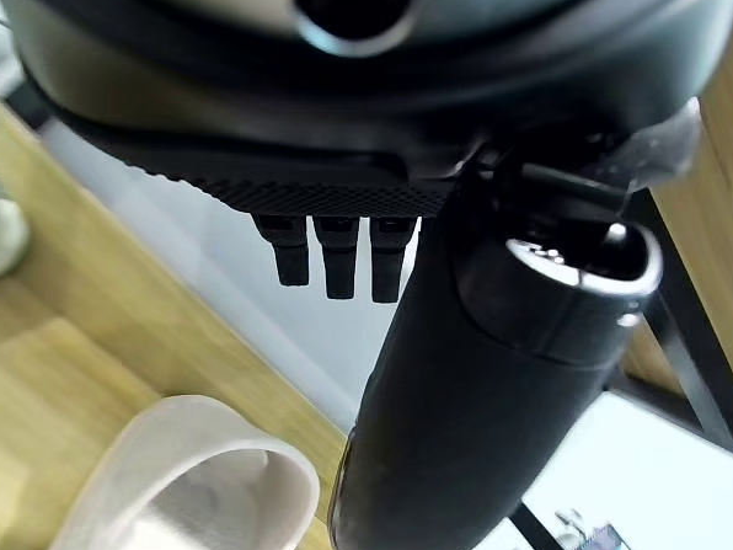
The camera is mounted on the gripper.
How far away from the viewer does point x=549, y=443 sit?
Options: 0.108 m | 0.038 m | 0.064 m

0.064 m

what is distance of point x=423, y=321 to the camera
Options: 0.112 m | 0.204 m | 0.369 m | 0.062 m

0.062 m

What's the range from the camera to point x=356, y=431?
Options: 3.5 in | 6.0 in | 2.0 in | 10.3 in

3.5 in

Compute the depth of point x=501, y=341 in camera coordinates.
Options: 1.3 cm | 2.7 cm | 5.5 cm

5.5 cm

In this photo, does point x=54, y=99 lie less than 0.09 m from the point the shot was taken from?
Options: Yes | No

Yes

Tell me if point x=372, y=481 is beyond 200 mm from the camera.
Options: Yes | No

No

